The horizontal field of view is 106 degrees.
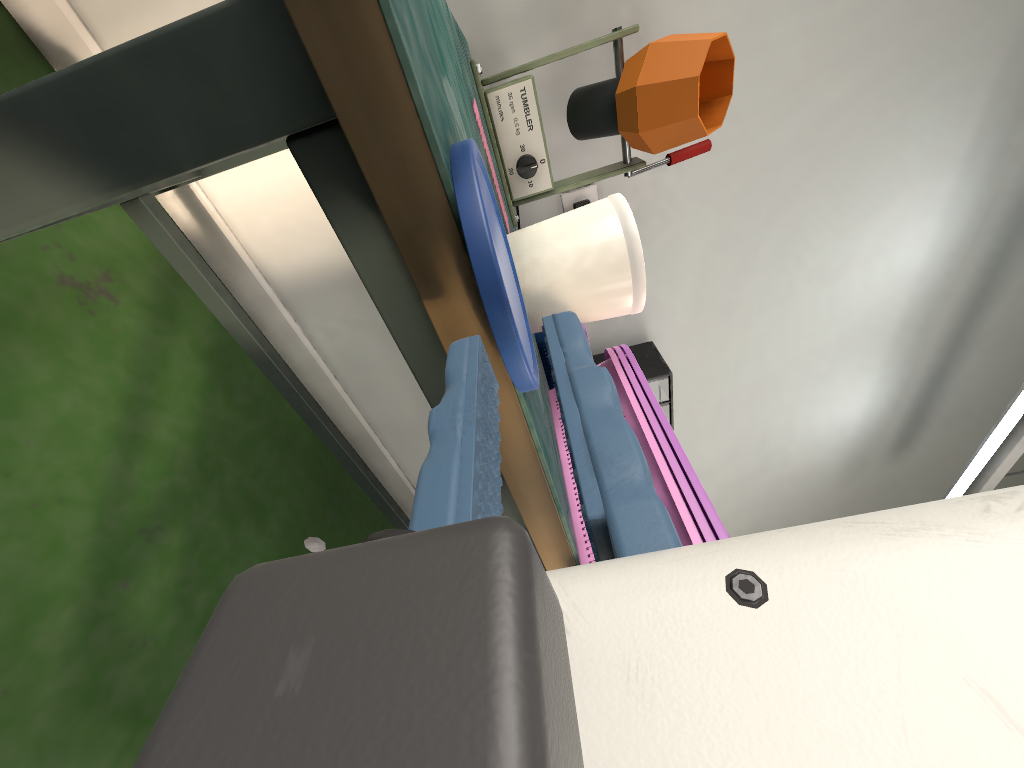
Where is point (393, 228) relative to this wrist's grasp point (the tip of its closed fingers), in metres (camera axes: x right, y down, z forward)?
(-0.036, -0.048, 0.006)

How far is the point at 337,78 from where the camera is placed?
115mm

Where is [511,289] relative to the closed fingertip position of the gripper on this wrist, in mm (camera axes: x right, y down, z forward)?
(7, -37, 53)

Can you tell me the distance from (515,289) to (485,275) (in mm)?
88

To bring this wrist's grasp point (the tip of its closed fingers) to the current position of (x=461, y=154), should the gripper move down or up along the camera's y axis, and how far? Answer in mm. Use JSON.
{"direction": "up", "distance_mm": 76}

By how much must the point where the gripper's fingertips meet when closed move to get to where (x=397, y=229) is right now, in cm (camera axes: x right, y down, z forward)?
(-3.5, -4.8, 0.6)

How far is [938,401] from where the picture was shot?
1.38 meters

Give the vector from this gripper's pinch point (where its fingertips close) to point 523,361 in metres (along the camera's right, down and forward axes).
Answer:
(0.012, 0.000, 0.017)

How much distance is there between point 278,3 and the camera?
0.13m

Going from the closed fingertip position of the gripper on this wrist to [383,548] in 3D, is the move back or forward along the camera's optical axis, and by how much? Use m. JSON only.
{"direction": "back", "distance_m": 0.100}

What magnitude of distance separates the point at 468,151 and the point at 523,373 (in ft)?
0.28

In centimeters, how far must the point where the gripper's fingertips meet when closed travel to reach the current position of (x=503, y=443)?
9.0

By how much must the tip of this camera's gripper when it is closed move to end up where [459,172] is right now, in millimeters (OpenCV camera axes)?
(-11, -66, 1)

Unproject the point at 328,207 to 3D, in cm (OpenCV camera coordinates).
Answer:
(-8.4, -8.1, 17.7)

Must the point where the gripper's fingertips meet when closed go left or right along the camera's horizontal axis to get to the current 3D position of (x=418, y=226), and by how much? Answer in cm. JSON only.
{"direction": "left", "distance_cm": 2.7}

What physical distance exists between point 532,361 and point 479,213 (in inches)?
3.78

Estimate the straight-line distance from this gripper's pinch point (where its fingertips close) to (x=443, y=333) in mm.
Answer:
43

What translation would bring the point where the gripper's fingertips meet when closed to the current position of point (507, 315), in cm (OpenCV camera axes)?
(0.6, -1.6, 0.3)

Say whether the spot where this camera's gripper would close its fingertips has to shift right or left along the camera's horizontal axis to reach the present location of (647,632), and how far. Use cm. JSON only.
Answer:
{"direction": "right", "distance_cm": 2.3}

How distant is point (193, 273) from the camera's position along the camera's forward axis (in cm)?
70.8
